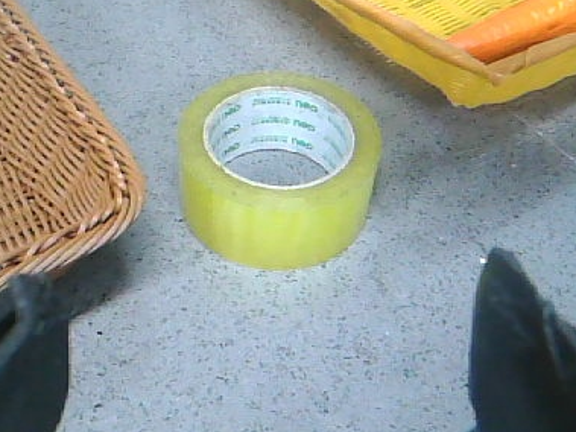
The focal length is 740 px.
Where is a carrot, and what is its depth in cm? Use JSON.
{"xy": [569, 3], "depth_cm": 50.8}
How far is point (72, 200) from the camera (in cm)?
38.0
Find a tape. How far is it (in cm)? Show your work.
Pixel: (262, 224)
Edges: (181, 170), (376, 170)
Size in pixels = 376 - 181 = 195 px
Real size ≈ 10.0 cm
Distance from the camera = focal length * real size / size in pixels = 740 * 10.0 / 195 = 37.9 cm
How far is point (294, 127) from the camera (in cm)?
44.5
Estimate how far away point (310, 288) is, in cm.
38.9
